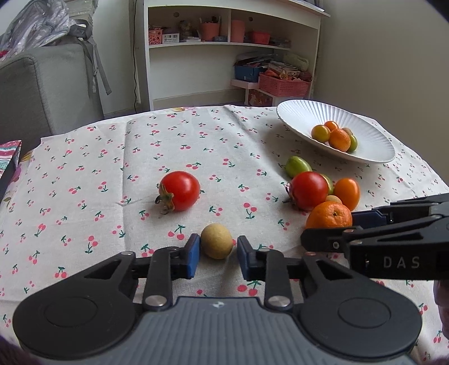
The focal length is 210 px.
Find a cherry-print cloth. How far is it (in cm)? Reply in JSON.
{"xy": [80, 204], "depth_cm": 19.3}
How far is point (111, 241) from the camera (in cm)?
16.4
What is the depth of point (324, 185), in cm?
18.2
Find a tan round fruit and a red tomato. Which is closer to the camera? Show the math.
Tan round fruit: at (215, 236), depth ≈ 14.7 cm
Red tomato: at (178, 188), depth ≈ 18.0 cm
Depths: 14.7 < 18.0
Closer: tan round fruit
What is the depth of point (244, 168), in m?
0.246
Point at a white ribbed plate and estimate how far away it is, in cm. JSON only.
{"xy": [301, 116], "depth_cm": 33.1}
